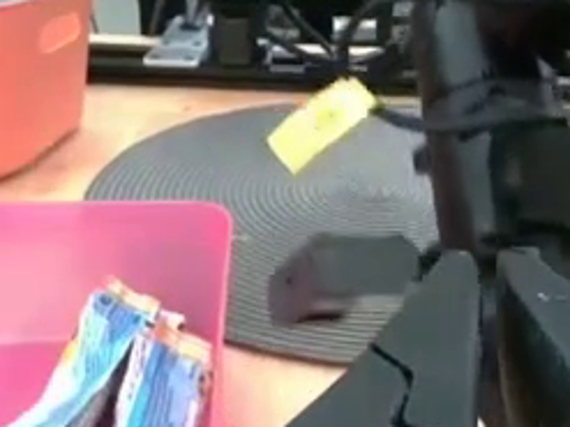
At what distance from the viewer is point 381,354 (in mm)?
75

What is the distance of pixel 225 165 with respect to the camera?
55.4 centimetres

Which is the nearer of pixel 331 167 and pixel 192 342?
pixel 192 342

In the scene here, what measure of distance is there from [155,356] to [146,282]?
0.049 m

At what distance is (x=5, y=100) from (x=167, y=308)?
222mm

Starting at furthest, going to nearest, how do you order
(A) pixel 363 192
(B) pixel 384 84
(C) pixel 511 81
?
(B) pixel 384 84, (A) pixel 363 192, (C) pixel 511 81

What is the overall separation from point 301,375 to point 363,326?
44 millimetres

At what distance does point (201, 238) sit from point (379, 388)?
11.30 inches

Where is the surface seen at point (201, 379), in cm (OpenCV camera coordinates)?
(-3.2, 6.6, 31.8)

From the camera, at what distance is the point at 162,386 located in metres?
0.308

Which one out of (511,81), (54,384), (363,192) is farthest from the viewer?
(363,192)

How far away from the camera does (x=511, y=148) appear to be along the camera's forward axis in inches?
10.16

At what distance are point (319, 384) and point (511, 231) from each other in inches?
5.06

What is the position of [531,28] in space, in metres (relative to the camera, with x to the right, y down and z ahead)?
(0.085, -0.063, 0.243)

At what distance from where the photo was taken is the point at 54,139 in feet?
1.886

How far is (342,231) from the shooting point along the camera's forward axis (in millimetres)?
468

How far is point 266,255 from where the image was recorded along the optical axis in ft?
1.450

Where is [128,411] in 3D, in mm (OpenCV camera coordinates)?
(-56, 72, 296)

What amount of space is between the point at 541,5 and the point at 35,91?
38.8 centimetres

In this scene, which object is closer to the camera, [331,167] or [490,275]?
[490,275]

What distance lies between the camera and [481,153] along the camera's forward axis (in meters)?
0.264

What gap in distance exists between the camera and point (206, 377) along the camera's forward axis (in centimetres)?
31.9
